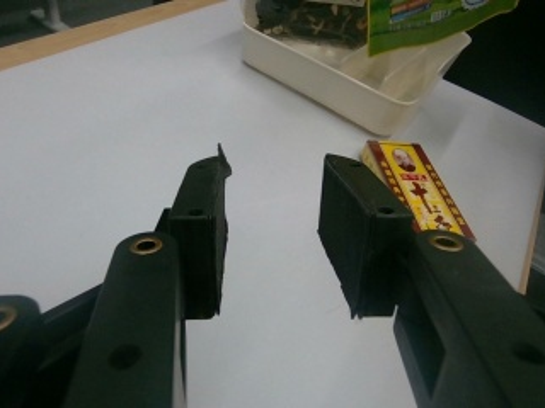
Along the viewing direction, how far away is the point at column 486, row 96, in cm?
60.5cm
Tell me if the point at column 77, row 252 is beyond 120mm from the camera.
yes
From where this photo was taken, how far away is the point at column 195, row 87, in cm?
40.7cm
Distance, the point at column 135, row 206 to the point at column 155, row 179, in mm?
34mm
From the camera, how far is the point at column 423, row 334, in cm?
7.4cm
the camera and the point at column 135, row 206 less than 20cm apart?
no
